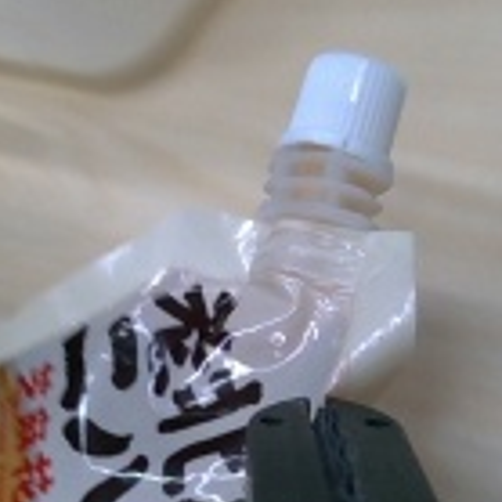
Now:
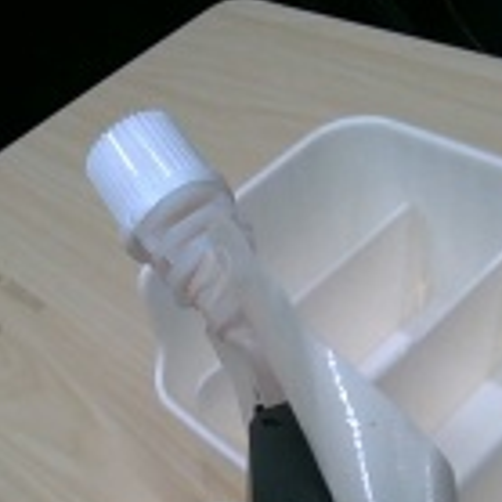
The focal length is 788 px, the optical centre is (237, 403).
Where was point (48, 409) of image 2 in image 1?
out of view
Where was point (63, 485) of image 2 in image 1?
out of view
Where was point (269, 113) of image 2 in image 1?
out of view
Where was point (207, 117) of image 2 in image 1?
out of view
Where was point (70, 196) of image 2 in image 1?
out of view
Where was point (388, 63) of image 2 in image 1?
out of view
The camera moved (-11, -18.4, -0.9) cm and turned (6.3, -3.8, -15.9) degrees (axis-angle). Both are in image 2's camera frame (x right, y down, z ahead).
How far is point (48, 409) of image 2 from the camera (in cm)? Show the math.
Match in image 1: out of view, so can't triangulate
Depth ≈ 39.4 cm
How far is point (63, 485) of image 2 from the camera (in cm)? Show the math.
Match in image 1: out of view, so can't triangulate
Depth ≈ 36.4 cm
